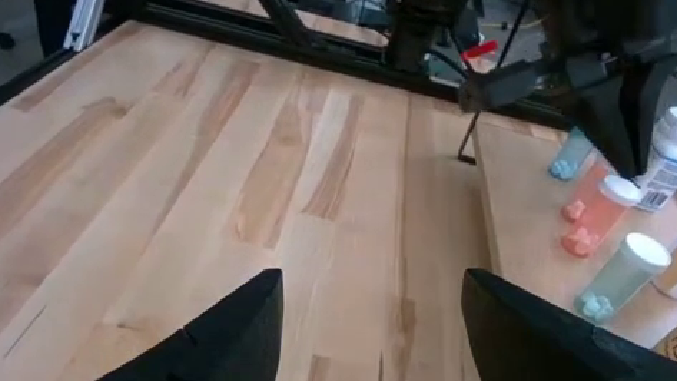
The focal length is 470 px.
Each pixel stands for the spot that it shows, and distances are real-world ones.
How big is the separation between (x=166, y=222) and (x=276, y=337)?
0.283 meters

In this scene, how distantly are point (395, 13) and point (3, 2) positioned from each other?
300.6cm

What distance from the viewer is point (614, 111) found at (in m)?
0.304

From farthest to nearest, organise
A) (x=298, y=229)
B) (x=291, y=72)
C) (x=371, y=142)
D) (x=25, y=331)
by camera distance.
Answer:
(x=291, y=72) → (x=371, y=142) → (x=298, y=229) → (x=25, y=331)

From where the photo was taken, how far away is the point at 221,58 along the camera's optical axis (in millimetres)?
595

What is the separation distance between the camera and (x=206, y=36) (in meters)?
0.630

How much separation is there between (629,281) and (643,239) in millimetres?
26

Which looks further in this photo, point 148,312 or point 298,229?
point 298,229

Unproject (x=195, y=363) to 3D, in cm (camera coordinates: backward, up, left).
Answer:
(-6.4, -2.4, 2.0)

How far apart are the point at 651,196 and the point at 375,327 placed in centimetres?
28.4

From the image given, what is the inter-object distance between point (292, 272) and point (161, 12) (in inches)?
18.04

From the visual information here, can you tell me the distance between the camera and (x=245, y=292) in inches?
3.60

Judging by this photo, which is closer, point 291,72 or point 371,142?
point 371,142

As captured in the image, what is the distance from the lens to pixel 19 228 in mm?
322

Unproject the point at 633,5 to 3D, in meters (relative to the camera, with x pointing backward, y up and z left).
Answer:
(-0.246, 0.095, -0.152)

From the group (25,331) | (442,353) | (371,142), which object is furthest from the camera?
(371,142)

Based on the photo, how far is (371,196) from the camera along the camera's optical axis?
1.414ft

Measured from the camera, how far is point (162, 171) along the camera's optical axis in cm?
40.2

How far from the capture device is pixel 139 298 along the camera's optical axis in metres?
0.297

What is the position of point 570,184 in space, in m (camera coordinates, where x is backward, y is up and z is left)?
(-0.430, 0.005, -0.212)

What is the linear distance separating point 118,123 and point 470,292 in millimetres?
422

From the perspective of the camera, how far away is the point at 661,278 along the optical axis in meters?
0.334

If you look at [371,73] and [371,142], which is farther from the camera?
[371,73]
